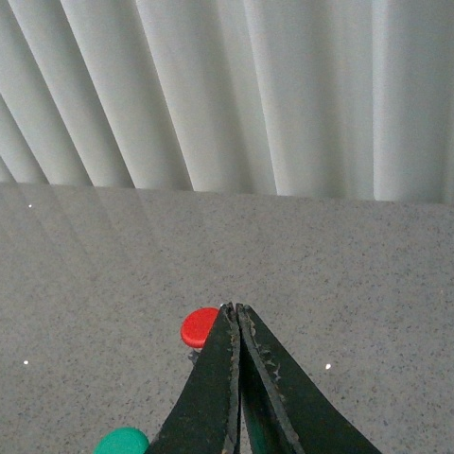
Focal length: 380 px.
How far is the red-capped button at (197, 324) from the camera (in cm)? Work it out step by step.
Real span ≈ 3.3 cm
Endpoints: (188, 345), (205, 307)
Apparent span = √((205 - 188)² + (345 - 307)²) = 42 px
Distance = focal length × real span / apparent span = 380 × 3.3 / 42 = 29.9 cm
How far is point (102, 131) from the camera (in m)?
0.693
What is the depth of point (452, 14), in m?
0.375
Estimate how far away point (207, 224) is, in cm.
55.0
